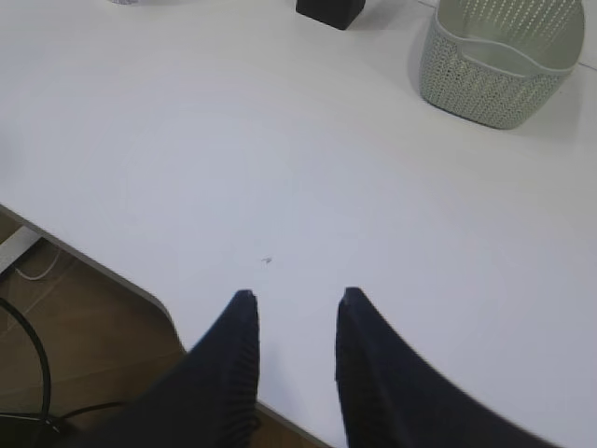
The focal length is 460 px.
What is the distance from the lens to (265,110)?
48.8cm

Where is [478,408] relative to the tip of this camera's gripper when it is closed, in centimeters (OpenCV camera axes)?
(2.8, 0.5, -5.2)

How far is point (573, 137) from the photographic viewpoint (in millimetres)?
522

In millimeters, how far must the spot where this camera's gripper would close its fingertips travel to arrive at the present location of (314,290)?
250

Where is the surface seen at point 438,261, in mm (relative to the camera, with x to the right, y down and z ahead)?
(120, 48, 397)

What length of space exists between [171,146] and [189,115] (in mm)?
46

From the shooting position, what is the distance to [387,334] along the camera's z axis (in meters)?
0.09

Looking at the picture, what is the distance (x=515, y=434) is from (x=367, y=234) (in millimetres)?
346

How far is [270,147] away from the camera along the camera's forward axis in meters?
0.46

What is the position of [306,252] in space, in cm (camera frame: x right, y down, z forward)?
(0.5, 4.0, 38.7)

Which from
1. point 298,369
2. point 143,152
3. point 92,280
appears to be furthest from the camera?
point 92,280

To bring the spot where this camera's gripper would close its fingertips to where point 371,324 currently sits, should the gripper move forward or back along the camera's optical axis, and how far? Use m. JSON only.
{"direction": "back", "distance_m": 0.025}

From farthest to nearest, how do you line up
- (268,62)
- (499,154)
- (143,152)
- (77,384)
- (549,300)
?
(77,384) → (268,62) → (499,154) → (143,152) → (549,300)

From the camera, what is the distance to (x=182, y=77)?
50.5 cm

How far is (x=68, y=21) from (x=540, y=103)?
1.748 ft

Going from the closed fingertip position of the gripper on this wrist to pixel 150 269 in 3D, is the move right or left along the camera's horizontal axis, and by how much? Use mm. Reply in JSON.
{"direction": "left", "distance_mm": 116}

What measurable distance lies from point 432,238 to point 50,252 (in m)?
1.14

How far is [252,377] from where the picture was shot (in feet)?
0.33

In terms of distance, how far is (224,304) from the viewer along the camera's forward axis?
35.1 cm

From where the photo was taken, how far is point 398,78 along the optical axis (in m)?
0.55

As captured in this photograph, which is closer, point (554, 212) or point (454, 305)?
point (454, 305)

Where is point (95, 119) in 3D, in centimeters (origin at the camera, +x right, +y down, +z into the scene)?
(-20.0, -8.4, 45.0)

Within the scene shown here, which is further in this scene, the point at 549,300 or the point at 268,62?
the point at 268,62

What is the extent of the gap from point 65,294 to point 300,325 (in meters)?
1.02

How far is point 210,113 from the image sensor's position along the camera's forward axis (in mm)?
475

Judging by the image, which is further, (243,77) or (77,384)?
(77,384)

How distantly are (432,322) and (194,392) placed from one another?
319 millimetres
